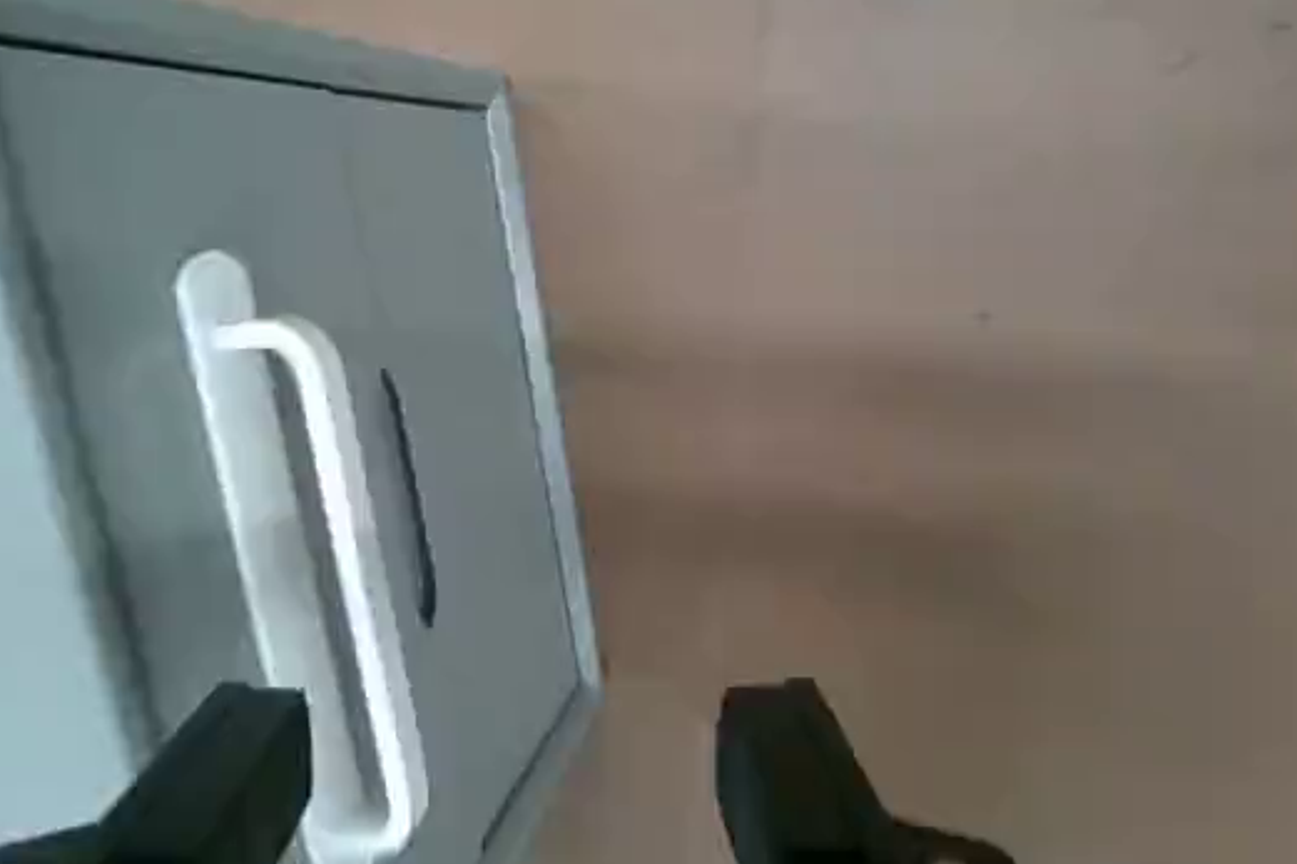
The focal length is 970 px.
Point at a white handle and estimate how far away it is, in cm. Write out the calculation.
Pixel: (352, 835)
Edges: (245, 269), (383, 858)
Size in the image = sqrt((383 - 245)^2 + (858 - 269)^2) = 605 px
Physical size: about 18.0 cm
Distance from the camera = focal length * physical size / size in the image = 970 * 18.0 / 605 = 28.9 cm
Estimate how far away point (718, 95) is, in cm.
46.4
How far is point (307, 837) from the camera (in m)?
0.285
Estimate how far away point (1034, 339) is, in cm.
44.8
